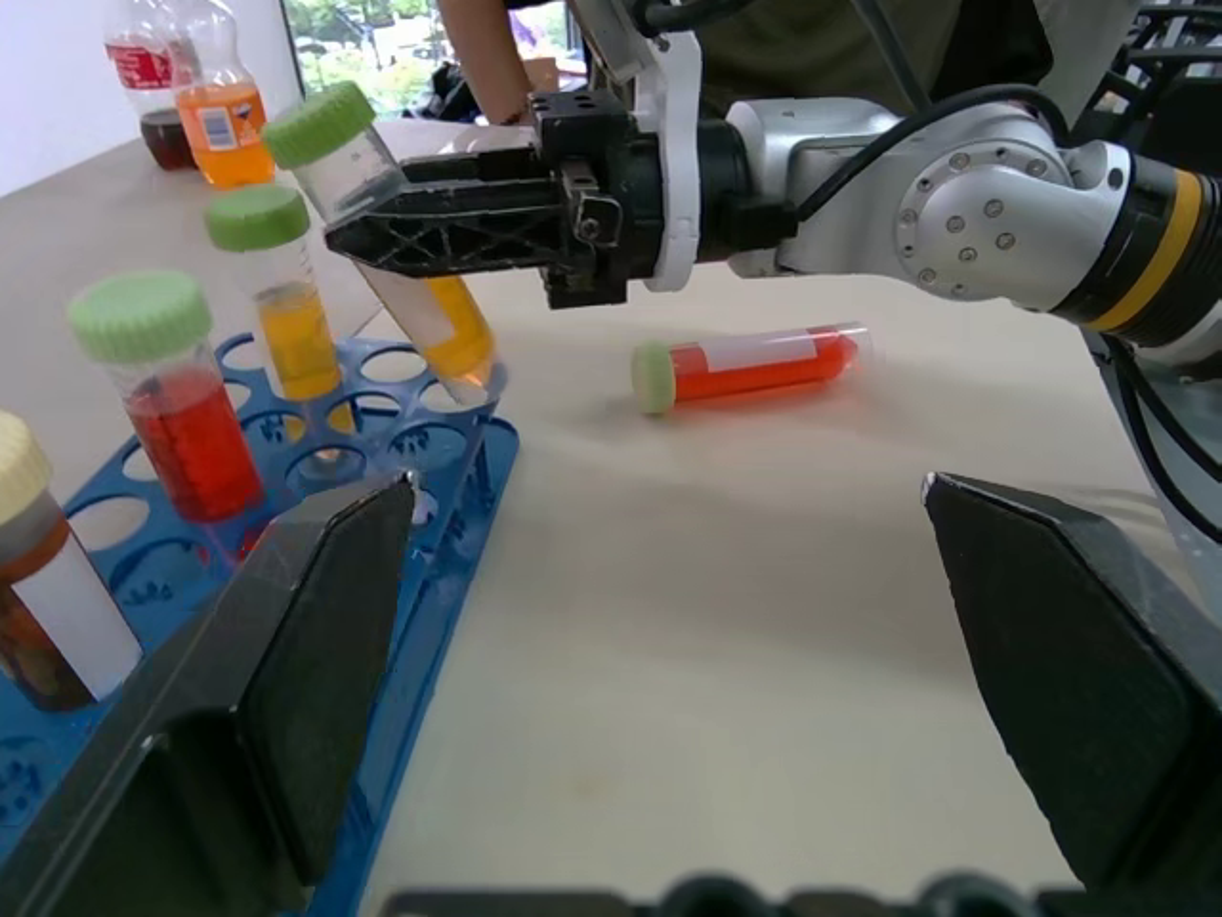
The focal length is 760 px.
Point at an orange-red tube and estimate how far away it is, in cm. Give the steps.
Position in the image: (755, 363)
Edge pixels: (632, 381), (854, 360)
Size in the image = √((854 − 632)² + (381 − 360)²) = 223 px
Real size ≈ 11.3 cm
Depth = focal length × real size / size in the image = 760 × 11.3 / 223 = 38.5 cm
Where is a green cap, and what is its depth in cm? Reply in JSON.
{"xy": [258, 218], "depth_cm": 25.0}
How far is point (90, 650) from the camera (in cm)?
18.9
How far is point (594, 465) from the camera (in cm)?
34.6
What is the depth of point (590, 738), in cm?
24.0
